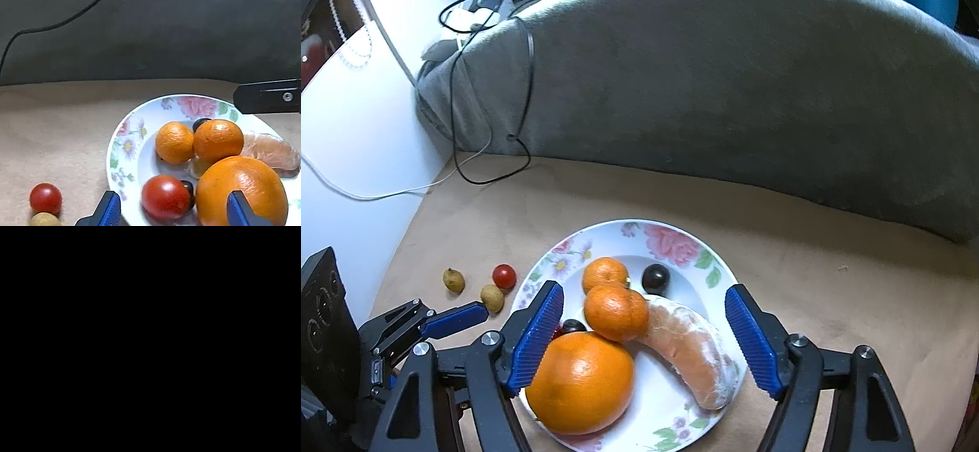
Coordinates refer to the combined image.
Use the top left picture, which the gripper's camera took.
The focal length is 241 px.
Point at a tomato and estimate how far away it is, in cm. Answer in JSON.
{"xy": [166, 196], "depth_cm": 15.1}
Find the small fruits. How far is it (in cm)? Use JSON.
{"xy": [45, 198], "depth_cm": 14.7}
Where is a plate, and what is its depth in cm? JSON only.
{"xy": [124, 148], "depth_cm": 18.7}
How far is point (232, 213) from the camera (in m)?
0.109
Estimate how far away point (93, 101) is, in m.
0.253
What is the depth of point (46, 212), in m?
0.145
